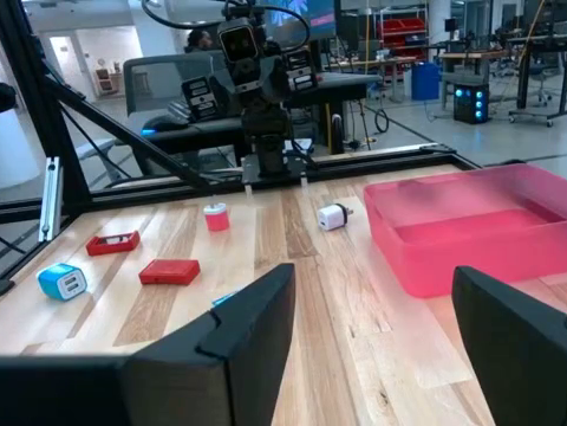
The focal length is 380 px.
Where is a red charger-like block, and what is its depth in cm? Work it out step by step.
Position in the image: (167, 271)
Endpoints: (139, 272), (199, 272)
Apparent span = 199 − 139 = 60 px
Physical span ≈ 6.9 cm
Distance = focal length × physical span ÷ apparent span = 380 × 6.9 ÷ 60 = 43.7 cm
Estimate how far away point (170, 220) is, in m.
0.641
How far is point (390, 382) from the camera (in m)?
0.306
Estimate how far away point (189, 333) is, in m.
0.065
